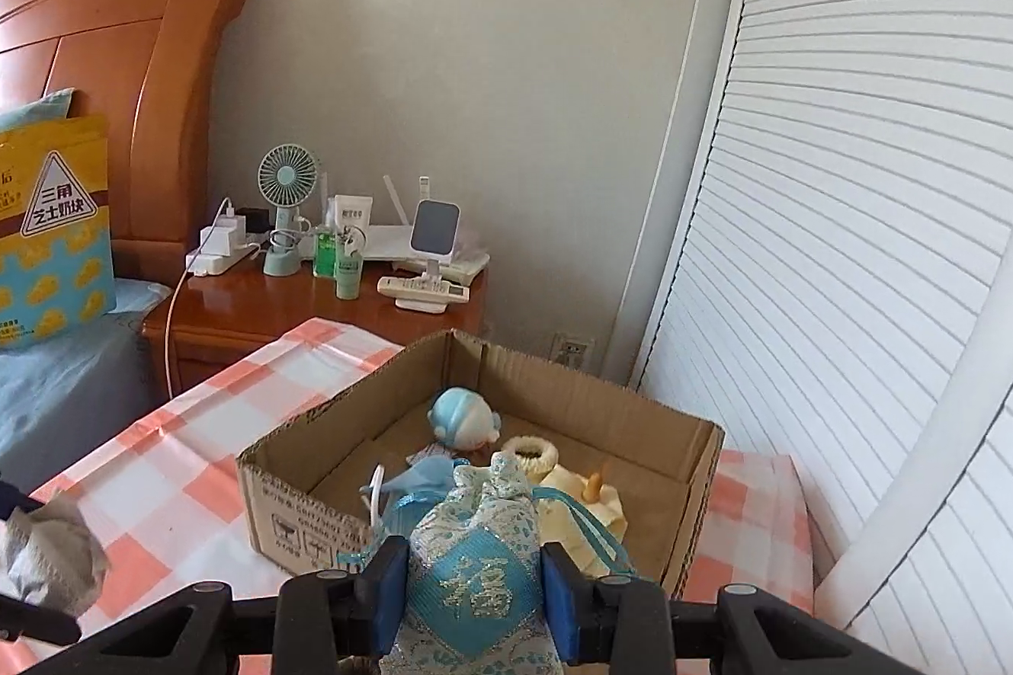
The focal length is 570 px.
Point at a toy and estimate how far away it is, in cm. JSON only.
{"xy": [463, 419], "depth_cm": 42.7}
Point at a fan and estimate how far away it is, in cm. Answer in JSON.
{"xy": [289, 168], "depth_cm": 79.1}
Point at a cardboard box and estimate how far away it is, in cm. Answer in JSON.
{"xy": [344, 450], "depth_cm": 41.2}
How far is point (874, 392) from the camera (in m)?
0.41
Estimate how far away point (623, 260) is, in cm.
103.6
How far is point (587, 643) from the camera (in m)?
0.09
